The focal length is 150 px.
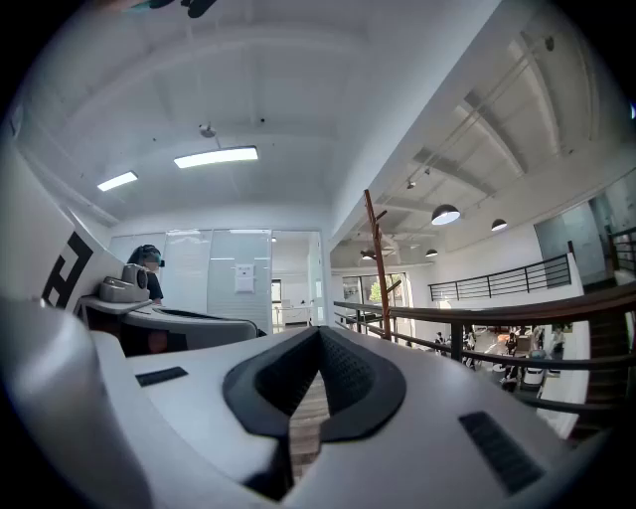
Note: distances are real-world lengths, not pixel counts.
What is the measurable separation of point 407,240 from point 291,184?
14.872ft

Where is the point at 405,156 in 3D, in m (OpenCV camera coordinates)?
(0.709, -0.793, 1.001)

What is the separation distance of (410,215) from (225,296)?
16.853ft

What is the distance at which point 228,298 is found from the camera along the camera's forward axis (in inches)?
87.81

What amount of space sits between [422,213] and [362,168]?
3642mm

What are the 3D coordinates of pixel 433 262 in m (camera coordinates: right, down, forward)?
(4.691, 0.394, 5.271)

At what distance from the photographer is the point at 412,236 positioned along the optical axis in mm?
5152

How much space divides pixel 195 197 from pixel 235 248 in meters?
1.540

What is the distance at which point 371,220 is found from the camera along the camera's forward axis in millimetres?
782

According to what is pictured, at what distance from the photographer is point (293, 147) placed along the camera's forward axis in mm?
2206

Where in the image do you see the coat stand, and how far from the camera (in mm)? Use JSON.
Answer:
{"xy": [380, 263], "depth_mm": 713}

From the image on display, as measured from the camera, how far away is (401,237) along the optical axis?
5090 millimetres

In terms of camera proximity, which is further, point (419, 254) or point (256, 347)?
point (419, 254)

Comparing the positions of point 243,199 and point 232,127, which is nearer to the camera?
point 232,127

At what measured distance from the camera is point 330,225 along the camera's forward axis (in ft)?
9.398

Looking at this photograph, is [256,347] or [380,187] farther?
[380,187]

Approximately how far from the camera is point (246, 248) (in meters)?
2.489

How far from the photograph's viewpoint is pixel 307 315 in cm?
424.9
